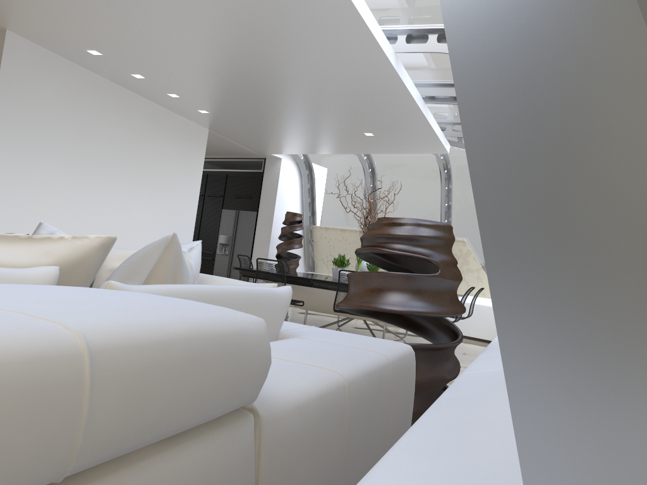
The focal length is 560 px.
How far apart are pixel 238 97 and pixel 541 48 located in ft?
23.2

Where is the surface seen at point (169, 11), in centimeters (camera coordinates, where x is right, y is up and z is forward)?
(-131, 197, 477)

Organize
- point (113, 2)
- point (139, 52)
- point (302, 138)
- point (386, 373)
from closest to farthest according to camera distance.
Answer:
point (386, 373) → point (113, 2) → point (139, 52) → point (302, 138)

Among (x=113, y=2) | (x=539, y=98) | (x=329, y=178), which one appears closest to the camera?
(x=539, y=98)

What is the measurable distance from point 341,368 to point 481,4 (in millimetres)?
1193

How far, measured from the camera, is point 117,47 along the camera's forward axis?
5881 millimetres

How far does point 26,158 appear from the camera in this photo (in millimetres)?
6168

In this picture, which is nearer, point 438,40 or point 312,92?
point 438,40

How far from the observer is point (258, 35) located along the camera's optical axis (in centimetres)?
504

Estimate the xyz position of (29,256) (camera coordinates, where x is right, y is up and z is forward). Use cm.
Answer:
(-64, -3, 122)

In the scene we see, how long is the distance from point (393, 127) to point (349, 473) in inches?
258

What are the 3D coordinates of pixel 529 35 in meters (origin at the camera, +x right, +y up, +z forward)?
(0.15, 0.16, 0.42)

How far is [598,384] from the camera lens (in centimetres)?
39

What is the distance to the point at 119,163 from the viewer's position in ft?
24.6

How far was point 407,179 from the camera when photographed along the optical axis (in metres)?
10.5

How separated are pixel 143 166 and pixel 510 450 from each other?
306 inches

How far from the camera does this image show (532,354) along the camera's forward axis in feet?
1.32

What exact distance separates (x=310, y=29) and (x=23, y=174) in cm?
364

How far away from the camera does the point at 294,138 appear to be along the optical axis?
9122mm

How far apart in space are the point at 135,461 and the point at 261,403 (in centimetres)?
37

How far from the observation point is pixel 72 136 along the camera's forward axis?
265 inches

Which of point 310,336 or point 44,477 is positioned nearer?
point 44,477

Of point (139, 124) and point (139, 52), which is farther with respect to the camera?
point (139, 124)
